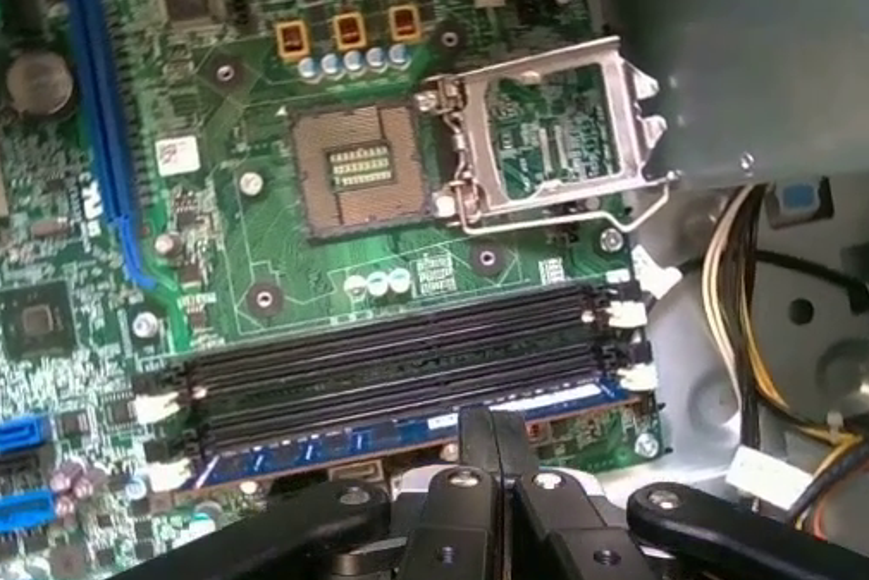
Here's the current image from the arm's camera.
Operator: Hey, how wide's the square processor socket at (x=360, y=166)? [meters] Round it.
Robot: Close to 0.04 m.
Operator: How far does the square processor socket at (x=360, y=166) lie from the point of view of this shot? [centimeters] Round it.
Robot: It's roughly 22 cm from the lens.
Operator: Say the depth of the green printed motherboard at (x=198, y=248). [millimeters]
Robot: Around 221 mm.
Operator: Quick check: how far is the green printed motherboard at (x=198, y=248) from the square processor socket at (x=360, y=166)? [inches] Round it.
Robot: Looks like 2 in.
